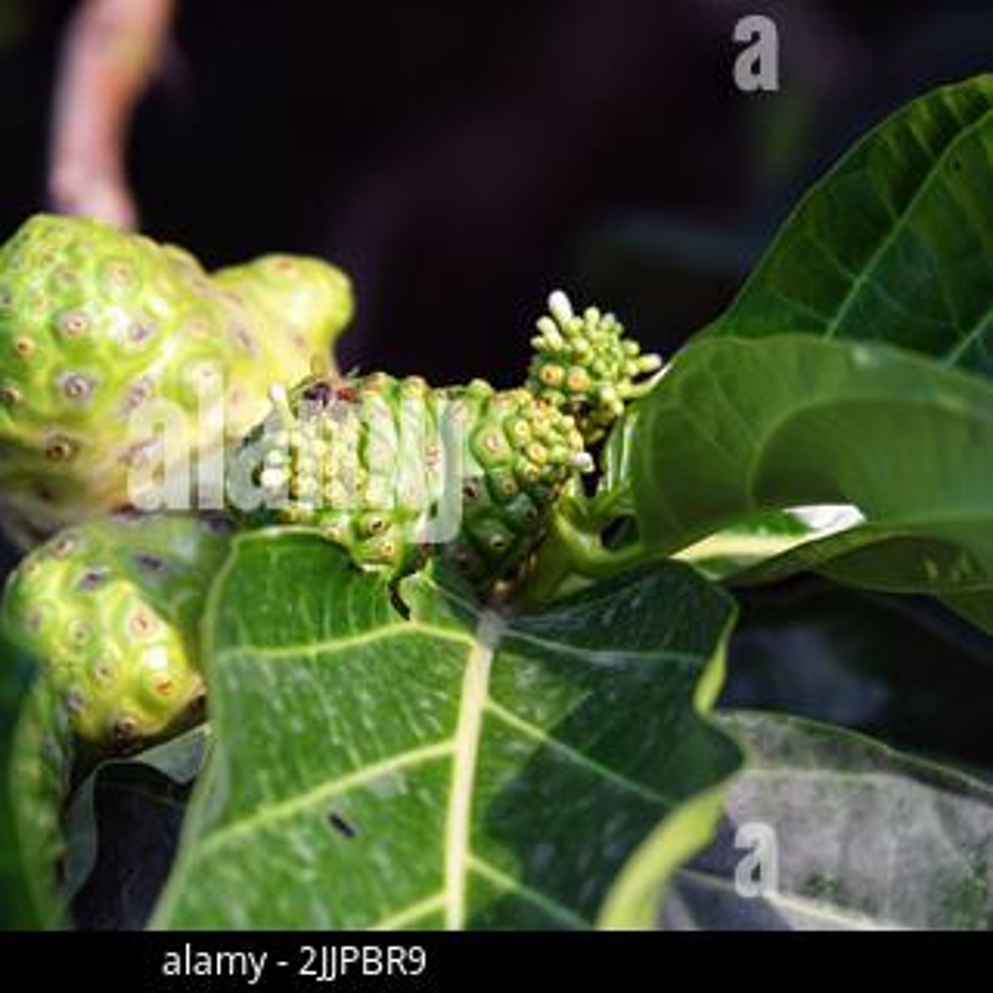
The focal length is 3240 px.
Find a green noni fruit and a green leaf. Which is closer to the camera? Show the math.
Green noni fruit: at (125, 364), depth ≈ 64.6 cm
Green leaf: at (445, 749), depth ≈ 56.4 cm
Depths: 56.4 < 64.6
Answer: green leaf
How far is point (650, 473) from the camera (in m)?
0.602
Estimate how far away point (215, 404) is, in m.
0.657
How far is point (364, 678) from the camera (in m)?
0.573
